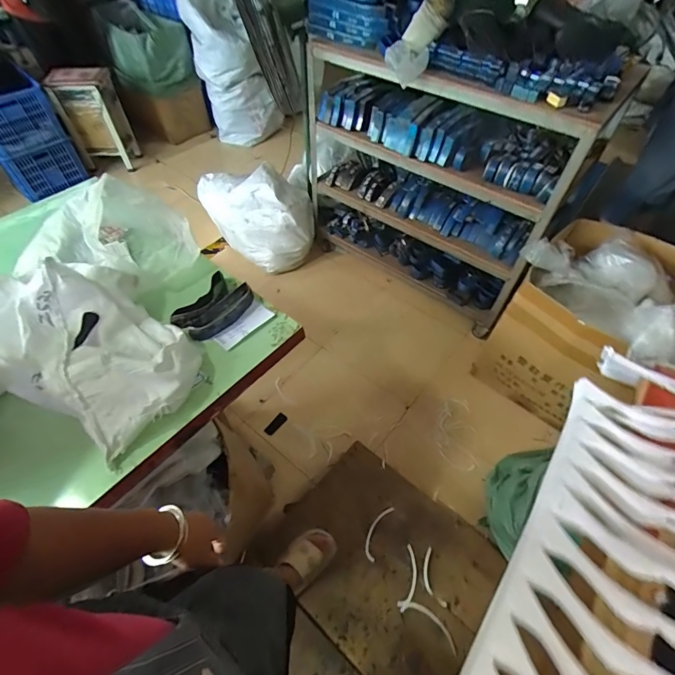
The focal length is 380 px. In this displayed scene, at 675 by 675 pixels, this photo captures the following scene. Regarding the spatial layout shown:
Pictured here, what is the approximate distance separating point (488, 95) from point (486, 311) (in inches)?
34.68

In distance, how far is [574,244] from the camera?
58.71 inches

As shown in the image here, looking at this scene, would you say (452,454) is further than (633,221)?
No

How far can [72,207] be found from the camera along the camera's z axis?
0.928 metres

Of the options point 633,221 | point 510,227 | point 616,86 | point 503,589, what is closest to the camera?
point 503,589

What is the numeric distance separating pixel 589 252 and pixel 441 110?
2.619 feet

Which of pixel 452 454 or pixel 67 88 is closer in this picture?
pixel 452 454

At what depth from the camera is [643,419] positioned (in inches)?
19.82

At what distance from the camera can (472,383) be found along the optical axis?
1.699 m

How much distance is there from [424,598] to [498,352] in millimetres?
923

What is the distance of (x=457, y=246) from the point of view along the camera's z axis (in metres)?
1.680

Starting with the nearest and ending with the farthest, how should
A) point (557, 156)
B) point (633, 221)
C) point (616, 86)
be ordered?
point (616, 86), point (557, 156), point (633, 221)

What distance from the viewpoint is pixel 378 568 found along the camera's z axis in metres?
1.170

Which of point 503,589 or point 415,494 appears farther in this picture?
point 415,494

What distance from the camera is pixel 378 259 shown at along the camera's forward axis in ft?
6.632

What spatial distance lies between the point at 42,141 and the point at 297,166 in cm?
131.9

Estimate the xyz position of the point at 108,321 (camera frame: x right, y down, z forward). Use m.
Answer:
(-0.519, -0.037, 0.866)

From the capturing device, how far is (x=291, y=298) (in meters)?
1.997

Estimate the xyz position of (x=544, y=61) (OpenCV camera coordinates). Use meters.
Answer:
(0.662, -0.881, 1.218)

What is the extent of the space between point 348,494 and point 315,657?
451mm

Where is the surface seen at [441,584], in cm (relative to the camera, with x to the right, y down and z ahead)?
(31.8, 75.7, 116.8)

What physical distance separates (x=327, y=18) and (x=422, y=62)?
1.483 feet

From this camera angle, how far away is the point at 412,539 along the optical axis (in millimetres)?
1245
